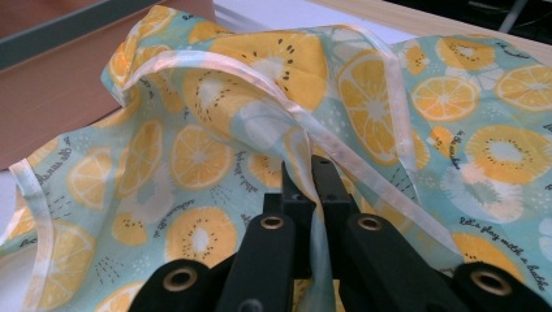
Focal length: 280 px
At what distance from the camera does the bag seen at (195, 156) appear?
7.9 in.

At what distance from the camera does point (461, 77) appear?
9.5 in.

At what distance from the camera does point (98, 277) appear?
6.4 in.

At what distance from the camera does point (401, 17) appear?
14.4 in.

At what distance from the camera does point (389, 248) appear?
2.4 in.

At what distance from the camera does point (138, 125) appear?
6.7 in.

